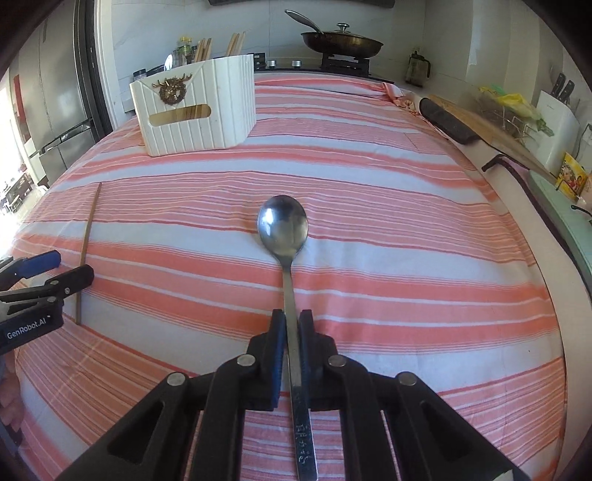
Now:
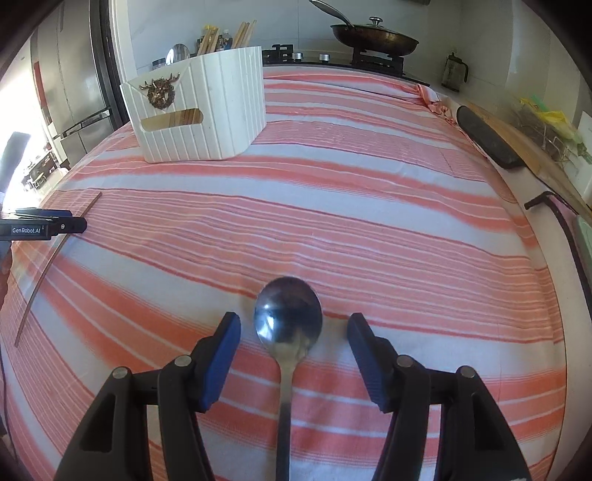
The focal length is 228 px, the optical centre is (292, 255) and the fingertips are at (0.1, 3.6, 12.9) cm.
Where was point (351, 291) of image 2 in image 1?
[352, 225]
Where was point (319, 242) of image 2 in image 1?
[322, 196]
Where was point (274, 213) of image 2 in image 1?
[282, 180]
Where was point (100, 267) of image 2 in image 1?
[124, 237]
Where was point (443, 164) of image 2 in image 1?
[409, 144]
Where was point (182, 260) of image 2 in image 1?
[210, 217]
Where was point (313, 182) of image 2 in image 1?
[308, 160]
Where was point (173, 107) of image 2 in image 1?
[183, 103]
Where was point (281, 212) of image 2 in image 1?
[287, 180]
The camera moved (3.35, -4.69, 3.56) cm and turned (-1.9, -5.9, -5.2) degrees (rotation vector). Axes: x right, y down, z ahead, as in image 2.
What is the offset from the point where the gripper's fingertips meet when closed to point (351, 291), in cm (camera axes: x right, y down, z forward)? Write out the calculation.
Same point in image 1: (352, 225)
Lens distortion: small
Without the rotation = (352, 225) rotated by (1.9, 5.9, 5.2) degrees = (381, 223)
Parallax in y = 223 - 291 = -68 px
Pixels from centre = 223 - 255 = -32 px
Depth = (focal length * move down - pixels from centre * move ahead) / parallax = (228 * (-4.69) - (-32) * 3.56) / (-68) = (-1069.32 - (-113.92)) / (-68) = -955.4 / (-68) = 14.0 cm
Right of the camera: about 3.8 cm
Down from the camera: about 2.2 cm
From the fingertips = (right, down, depth) - fingertips = (3.8, 2.2, 14.0) - (0.1, 3.6, 12.9) = (3.7, -1.4, 1.1) cm
Between the fingers? maybe
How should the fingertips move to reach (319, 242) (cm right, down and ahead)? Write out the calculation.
Same point in image 1: (322, 196)
Lens distortion: small
Without the rotation = (322, 196) rotated by (1.9, 5.9, 5.2) degrees = (352, 191)
Parallax in y = 191 - 242 = -51 px
Pixels from centre = 191 - 255 = -64 px
Depth = (focal length * move down - pixels from centre * move ahead) / parallax = (228 * (-4.69) - (-64) * 3.56) / (-51) = (-1069.32 - (-227.84)) / (-51) = -841.48 / (-51) = 16.5 cm
Right of the camera = (x - centre x) * depth / focal length = (319 - 292) * 16.5 / 228 = 2.0 cm
Down from the camera = (y - centre y) * depth / focal length = (242 - 255) * 16.5 / 228 = -0.9 cm
From the fingertips = (right, down, depth) - fingertips = (2.0, -0.9, 16.5) - (0.1, 3.6, 12.9) = (1.9, -4.5, 3.6) cm
Between the fingers? no
